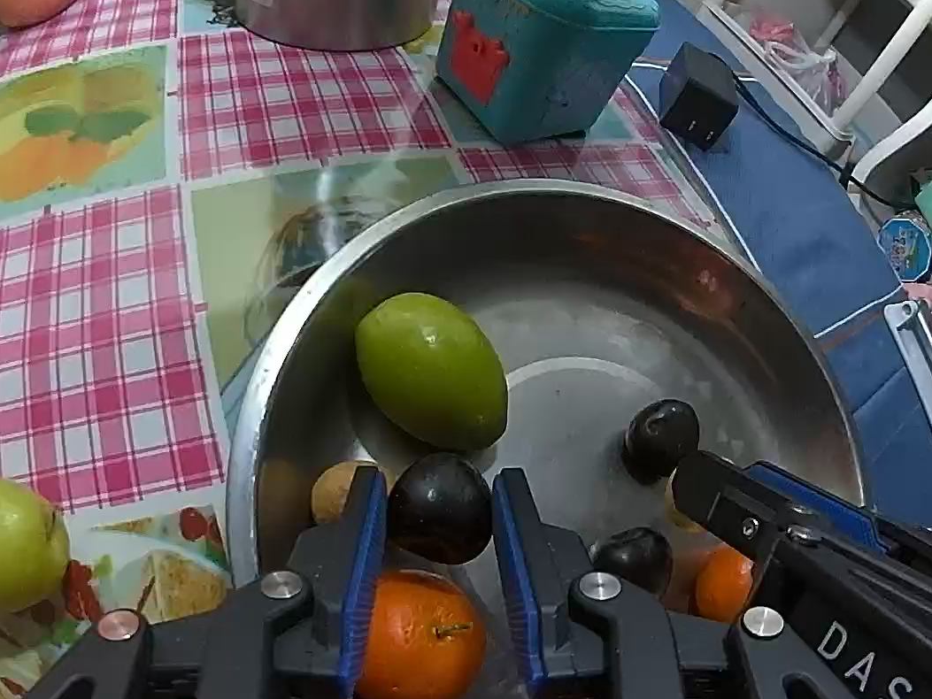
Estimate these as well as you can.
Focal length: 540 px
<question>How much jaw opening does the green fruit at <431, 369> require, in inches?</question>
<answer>About 1.5in.</answer>
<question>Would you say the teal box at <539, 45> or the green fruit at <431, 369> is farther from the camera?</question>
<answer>It's the teal box.</answer>
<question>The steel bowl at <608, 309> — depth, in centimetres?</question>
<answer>It's 21.4cm away.</answer>
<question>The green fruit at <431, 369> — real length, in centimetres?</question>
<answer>around 5.4cm</answer>
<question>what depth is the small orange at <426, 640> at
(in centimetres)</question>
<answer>11.6cm.</answer>
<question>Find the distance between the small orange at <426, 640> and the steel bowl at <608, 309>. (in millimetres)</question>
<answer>Around 149mm.</answer>
